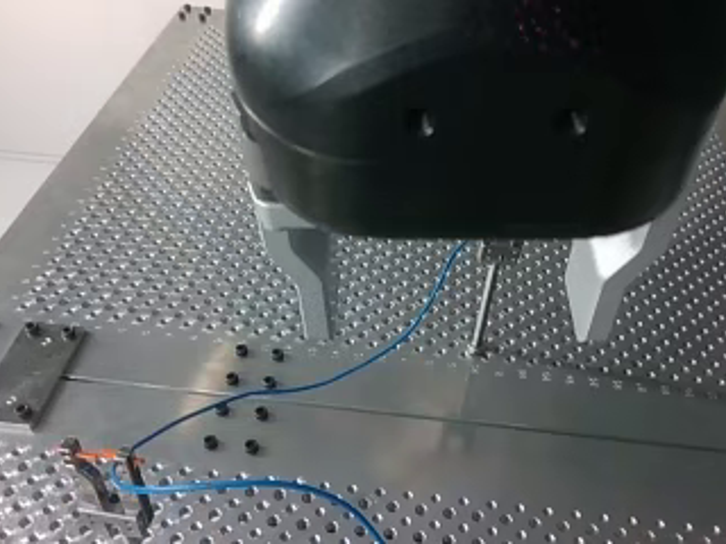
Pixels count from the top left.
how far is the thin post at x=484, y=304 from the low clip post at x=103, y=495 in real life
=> It comes to 318 millimeters.
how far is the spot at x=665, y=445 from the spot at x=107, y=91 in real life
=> It comes to 1618 millimeters.
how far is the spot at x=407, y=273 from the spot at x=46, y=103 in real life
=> It comes to 1481 millimeters.
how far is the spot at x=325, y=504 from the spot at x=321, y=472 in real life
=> It comes to 26 millimeters.
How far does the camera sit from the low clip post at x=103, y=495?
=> Somewhere near 342 millimeters.
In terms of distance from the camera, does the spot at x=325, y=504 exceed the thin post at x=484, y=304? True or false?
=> False
